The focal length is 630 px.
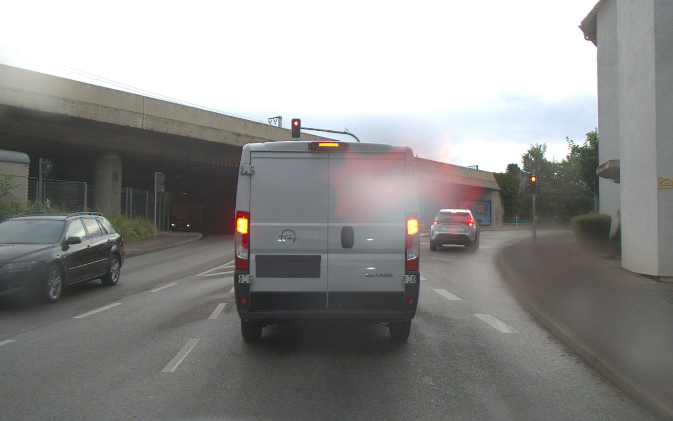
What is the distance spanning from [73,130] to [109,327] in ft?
95.4

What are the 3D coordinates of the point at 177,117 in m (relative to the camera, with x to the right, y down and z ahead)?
(-9.27, -5.18, 36.65)

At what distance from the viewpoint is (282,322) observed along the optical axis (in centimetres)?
723

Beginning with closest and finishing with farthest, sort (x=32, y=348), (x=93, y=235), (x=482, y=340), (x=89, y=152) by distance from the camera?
(x=32, y=348) < (x=482, y=340) < (x=93, y=235) < (x=89, y=152)

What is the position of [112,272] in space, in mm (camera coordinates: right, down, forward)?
(-4614, 1215, 13015)

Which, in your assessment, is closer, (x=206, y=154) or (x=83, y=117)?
(x=83, y=117)

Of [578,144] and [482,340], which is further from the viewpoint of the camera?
[578,144]

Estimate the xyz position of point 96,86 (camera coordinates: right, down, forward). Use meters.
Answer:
(-12.44, -6.15, 32.69)

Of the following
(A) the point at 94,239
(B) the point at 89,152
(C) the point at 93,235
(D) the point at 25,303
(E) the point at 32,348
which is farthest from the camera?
(B) the point at 89,152

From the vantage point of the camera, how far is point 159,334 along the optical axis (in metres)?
7.81

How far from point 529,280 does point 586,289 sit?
64.0 inches

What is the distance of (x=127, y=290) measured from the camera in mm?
12194

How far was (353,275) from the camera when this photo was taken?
6.75 meters

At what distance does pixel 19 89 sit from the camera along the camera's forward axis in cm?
2951

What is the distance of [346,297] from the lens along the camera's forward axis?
265 inches

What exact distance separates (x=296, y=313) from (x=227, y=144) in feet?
113

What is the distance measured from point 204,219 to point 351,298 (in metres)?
68.5

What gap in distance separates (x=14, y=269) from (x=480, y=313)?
753cm

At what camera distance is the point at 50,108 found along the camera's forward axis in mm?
30710

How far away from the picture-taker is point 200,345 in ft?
21.8

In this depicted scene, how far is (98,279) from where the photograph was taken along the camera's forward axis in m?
12.5

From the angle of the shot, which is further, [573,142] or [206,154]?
[206,154]

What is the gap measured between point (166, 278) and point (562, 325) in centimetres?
935
